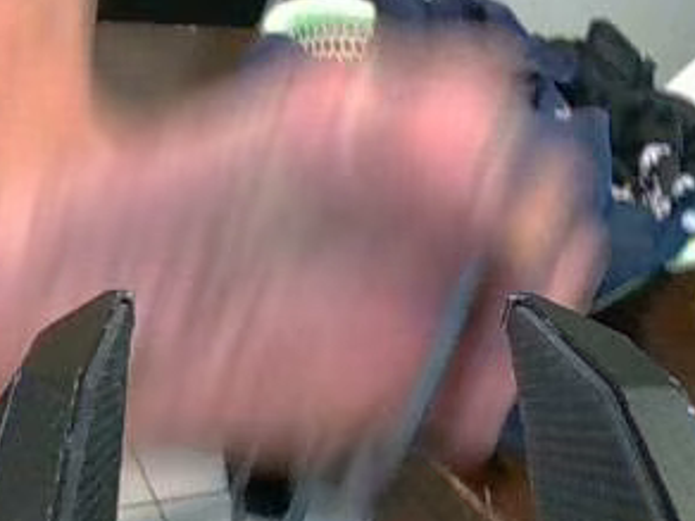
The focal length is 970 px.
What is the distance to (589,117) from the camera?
0.514 meters

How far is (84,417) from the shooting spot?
0.274ft

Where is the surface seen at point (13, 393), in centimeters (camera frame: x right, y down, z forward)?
(-3.1, 1.2, 8.6)

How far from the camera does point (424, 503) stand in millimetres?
459

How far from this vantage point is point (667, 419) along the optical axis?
8.9 centimetres

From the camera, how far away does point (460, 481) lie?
17.48 inches

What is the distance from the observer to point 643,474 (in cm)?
8.4

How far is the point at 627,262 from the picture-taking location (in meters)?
0.477

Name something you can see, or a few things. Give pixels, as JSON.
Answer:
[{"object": "thin grey wire hanger", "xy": [362, 465]}]

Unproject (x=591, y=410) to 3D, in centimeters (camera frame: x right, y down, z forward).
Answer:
(2.2, 1.4, 9.4)

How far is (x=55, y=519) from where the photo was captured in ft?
0.242
